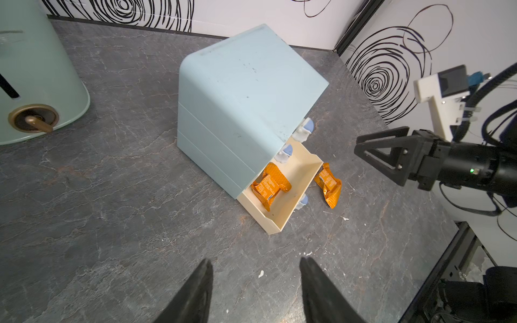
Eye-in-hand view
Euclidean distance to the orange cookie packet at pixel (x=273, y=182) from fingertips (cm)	24.4
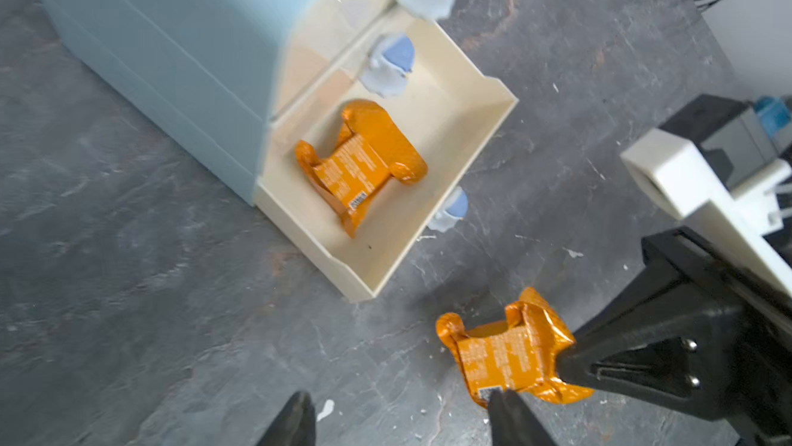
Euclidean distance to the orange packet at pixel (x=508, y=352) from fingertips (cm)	14.4
